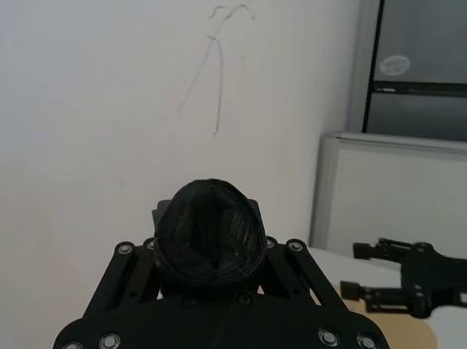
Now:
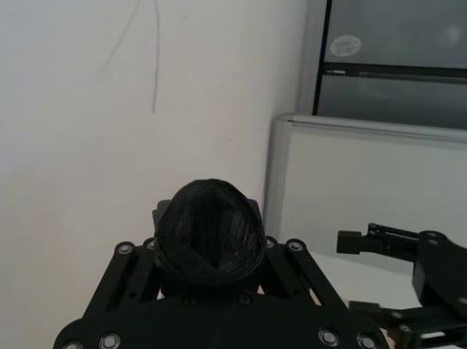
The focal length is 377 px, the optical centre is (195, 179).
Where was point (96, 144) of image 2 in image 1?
[174, 163]
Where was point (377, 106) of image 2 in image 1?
[427, 123]
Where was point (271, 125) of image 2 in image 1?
[319, 141]
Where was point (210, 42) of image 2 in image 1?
[263, 74]
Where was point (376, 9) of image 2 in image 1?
[426, 29]
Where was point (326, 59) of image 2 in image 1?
[375, 78]
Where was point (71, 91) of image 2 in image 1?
[158, 125]
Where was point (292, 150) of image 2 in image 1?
[339, 165]
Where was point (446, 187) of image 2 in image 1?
out of view
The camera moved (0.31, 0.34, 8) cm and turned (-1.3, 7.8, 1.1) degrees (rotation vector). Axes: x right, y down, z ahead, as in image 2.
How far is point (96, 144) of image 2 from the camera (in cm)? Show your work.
In image 1: (174, 163)
Lens distortion: small
With the camera's turn undone = (174, 163) rotated by (1.3, -7.8, -1.1) degrees = (121, 155)
Disparity in x = 121 - 96 = 25 px
Pixels from centre = 121 - 195 = -74 px
Depth = (focal length * move right - pixels from centre * move ahead) / disparity = (377 * 0.31 - (-74) * 8) / 25 = (116.87 - (-592)) / 25 = 708.87 / 25 = 28.4 cm
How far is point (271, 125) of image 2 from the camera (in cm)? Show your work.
In image 1: (319, 141)
Lens distortion: small
With the camera's turn undone = (319, 141) rotated by (1.3, -7.8, -1.1) degrees = (264, 132)
Disparity in x = 264 - 271 = -7 px, too small to triangulate
Estimated depth ~ 71.9 cm
